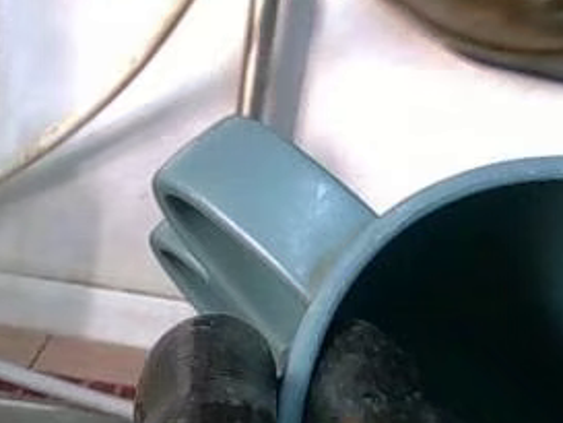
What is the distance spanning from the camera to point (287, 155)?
9.5cm

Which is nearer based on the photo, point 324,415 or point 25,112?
point 324,415

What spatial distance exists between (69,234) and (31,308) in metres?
0.058

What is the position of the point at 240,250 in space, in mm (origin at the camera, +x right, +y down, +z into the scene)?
(-5, 4, 90)

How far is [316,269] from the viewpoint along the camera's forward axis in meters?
0.085

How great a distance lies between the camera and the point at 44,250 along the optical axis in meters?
0.531

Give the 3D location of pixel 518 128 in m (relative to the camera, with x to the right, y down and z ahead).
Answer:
(0.146, -0.050, 0.537)

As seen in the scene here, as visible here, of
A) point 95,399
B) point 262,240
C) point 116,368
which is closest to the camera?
point 262,240

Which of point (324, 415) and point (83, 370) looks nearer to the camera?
point (324, 415)

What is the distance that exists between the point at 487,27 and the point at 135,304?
0.273 metres

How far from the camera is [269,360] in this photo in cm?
7.9

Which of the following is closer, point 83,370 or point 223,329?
point 223,329

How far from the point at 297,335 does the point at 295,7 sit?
0.458 m

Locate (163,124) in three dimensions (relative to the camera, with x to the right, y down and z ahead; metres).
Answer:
(-0.075, -0.053, 0.520)

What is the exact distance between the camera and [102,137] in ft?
1.704

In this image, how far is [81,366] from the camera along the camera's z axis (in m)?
0.501

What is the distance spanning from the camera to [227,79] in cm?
51.5

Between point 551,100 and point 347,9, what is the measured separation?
0.140 meters

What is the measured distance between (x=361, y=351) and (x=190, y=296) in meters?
0.034

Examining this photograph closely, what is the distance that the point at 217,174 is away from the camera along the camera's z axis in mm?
94

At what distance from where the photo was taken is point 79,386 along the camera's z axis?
1.524 feet

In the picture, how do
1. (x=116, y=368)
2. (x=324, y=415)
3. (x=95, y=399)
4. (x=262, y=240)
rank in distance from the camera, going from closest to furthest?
(x=324, y=415)
(x=262, y=240)
(x=95, y=399)
(x=116, y=368)
